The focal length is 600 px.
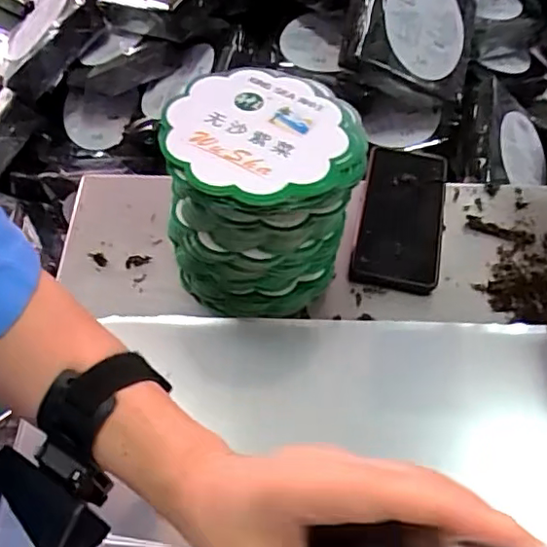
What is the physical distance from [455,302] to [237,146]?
239 mm

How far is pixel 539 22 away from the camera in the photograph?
991mm

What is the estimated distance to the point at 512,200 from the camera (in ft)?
1.956

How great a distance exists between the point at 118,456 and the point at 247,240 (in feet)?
0.664

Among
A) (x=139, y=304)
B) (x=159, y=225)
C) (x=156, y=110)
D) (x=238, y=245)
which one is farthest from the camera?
(x=156, y=110)

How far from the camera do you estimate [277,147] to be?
16.46 inches

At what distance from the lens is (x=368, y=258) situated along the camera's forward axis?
21.13 inches

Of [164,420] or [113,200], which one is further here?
[113,200]

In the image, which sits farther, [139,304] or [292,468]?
[139,304]

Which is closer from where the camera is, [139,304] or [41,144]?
[139,304]

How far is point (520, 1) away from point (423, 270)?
780 millimetres

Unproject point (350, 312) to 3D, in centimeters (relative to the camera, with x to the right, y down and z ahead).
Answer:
(6.5, 3.3, 50.8)

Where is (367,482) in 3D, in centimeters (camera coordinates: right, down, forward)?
(3.3, 7.4, 21.6)

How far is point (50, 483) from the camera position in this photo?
300 mm

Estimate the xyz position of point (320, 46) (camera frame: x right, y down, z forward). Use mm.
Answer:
(71, -343, 903)

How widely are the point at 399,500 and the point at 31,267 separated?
0.227m

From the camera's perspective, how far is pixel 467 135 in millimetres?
866

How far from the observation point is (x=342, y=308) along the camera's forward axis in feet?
1.680

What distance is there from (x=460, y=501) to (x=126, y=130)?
899mm

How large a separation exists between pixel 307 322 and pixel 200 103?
194 millimetres

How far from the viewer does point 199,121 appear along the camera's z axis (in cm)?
43.4

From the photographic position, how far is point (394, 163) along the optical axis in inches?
23.59

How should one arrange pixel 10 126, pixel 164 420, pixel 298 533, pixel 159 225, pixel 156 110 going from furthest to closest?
pixel 10 126 → pixel 156 110 → pixel 159 225 → pixel 164 420 → pixel 298 533
